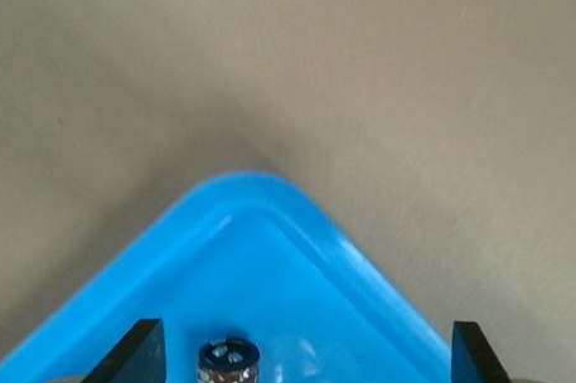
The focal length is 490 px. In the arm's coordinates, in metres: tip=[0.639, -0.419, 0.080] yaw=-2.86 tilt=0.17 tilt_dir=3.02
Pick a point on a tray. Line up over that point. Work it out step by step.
Tray: pixel (243, 258)
Spot straight below the gripper: (293, 264)
Error right in the picture ≈ -0.025 m
Error up in the picture ≈ 0.005 m
Picture right, in the arm's axes = (cos(yaw), sin(yaw)) = (cos(-2.86), sin(-2.86)) = (-0.961, -0.278)
Picture up, in the arm's axes = (-sin(yaw), cos(yaw)) = (0.278, -0.961)
Move = error right × picture right + error up × picture up = -0.025 × (-0.961, -0.278) + 0.005 × (0.278, -0.961) = (0.025, 0.002) m
New position = tip + move = (0.639, -0.419) + (0.025, 0.002) = (0.664, -0.417) m
Distance to move = √(0.025² + 0.002²) = 0.025 m
Lined up before the move (within 0.02 m)? 0.025 ≥ 0.02, so no
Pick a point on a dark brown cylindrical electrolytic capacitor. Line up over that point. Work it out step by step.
Dark brown cylindrical electrolytic capacitor: pixel (227, 362)
Spot straight below the gripper: (293, 264)
Error right in the picture ≈ -0.033 m
Error up in the picture ≈ -0.039 m
Picture right, in the arm's axes = (cos(yaw), sin(yaw)) = (cos(-2.86), sin(-2.86)) = (-0.961, -0.278)
Picture up, in the arm's axes = (-sin(yaw), cos(yaw)) = (0.278, -0.961)
Move = error right × picture right + error up × picture up = -0.033 × (-0.961, -0.278) + (-0.039) × (0.278, -0.961) = (0.021, 0.047) m
New position = tip + move = (0.639, -0.419) + (0.021, 0.047) = (0.660, -0.372) m
Distance to move = √(0.021² + 0.047²) = 0.051 m
Lined up before the move (within 0.02 m)? 0.051 ≥ 0.02, so no
